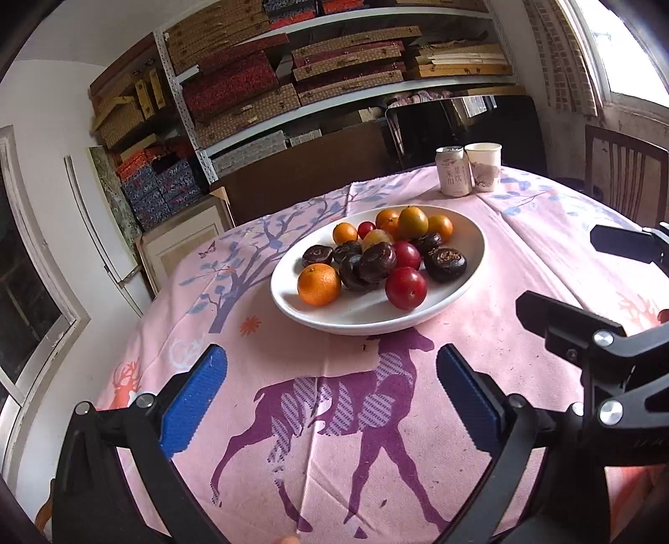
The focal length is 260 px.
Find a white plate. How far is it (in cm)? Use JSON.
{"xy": [356, 314], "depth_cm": 25.2}
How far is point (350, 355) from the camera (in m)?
0.223
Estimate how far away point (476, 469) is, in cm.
10.5
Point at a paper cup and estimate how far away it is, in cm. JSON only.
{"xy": [484, 155], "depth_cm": 35.9}
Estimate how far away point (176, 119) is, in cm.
119.0
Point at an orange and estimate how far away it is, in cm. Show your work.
Pixel: (319, 284)
Opposite edges: (297, 284), (340, 284)
Size in the image = 340 - 297 = 43 px
Actual size ~ 4.5 cm
Distance = focal length * actual size / size in the image = 260 * 4.5 / 43 = 27.2 cm
